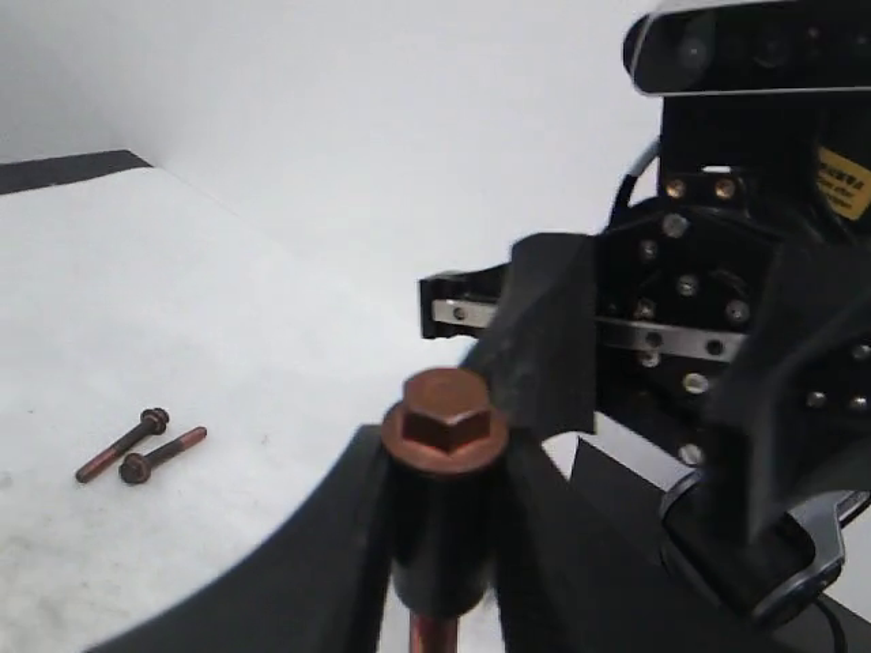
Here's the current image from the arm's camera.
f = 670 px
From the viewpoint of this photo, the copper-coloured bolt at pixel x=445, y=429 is 9.8 cm away.
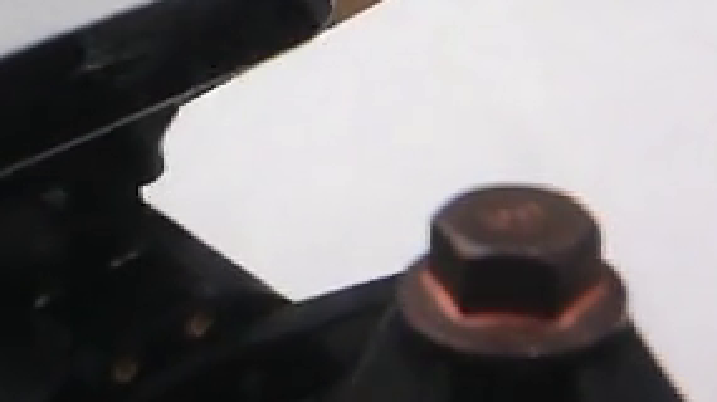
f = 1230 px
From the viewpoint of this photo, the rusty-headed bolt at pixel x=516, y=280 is 10.4 cm away.
